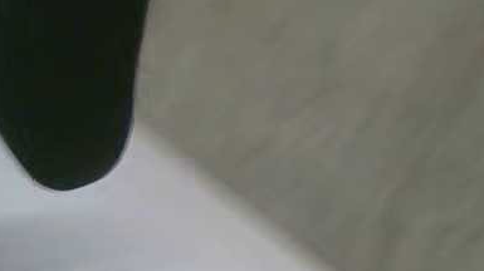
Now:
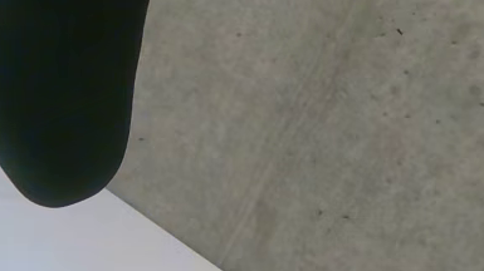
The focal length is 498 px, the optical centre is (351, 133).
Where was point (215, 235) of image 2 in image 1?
[338, 246]
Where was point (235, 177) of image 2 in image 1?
[360, 184]
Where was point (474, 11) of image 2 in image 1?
out of view
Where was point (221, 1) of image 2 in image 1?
[347, 0]
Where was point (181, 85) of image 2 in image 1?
[305, 88]
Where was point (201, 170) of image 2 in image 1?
[324, 176]
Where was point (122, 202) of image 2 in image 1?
[244, 208]
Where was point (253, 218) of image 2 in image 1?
[378, 230]
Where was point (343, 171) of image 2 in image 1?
[481, 179]
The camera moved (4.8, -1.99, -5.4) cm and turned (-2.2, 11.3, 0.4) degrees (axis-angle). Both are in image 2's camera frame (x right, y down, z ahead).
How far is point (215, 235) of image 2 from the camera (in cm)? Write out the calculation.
Match in image 1: (338, 246)
Lens distortion: small
Corrected for the turn = (338, 246) rotated by (2.2, -11.3, -0.4) degrees = (239, 229)
Disparity in x = 239 - 215 = 24 px
Pixels from centre = 239 - 351 = -112 px
Depth = (focal length · move right - pixels from centre · move ahead) / disparity = (498 · 4.8 - (-112) · (-5.4)) / 24 = (2390.4 - 604.8) / 24 = 1785.6 / 24 = 74.4 cm
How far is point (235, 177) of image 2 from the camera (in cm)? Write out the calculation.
Match in image 1: (360, 184)
Lens distortion: small
Corrected for the turn = (360, 184) rotated by (2.2, -11.3, -0.4) degrees = (261, 166)
Disparity in x = 261 - 235 = 26 px
Pixels from centre = 261 - 351 = -90 px
Depth = (focal length · move right - pixels from centre · move ahead) / disparity = (498 · 4.8 - (-90) · (-5.4)) / 26 = (2390.4 - 486) / 26 = 1904.4 / 26 = 73.2 cm
